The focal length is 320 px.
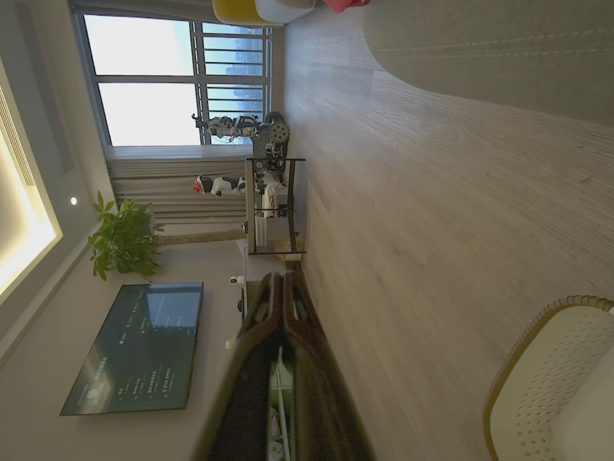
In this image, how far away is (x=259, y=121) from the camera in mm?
3354

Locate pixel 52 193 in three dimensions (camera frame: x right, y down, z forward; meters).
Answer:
(-2.667, -0.393, 3.079)

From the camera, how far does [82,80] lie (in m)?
3.000

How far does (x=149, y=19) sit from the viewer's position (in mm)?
3079

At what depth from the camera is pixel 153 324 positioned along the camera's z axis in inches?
100.46

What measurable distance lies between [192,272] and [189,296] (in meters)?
0.419

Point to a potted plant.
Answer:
(123,240)

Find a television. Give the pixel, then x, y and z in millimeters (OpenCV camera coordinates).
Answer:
[140, 346], at (-1313, 914, 2390)

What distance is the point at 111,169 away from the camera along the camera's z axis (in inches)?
138.62

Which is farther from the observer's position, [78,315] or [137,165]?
[137,165]

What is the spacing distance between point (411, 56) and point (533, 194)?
1.162 feet

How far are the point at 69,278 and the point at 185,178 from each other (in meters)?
1.637

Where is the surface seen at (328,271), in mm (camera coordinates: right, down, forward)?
(127, 254, 1954)

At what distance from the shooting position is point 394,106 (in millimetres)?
1025

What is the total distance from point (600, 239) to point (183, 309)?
9.066 feet

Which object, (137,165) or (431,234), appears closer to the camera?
(431,234)

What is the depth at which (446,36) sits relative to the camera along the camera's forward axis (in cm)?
29.2

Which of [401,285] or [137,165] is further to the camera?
[137,165]

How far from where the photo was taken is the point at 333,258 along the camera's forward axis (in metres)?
1.822
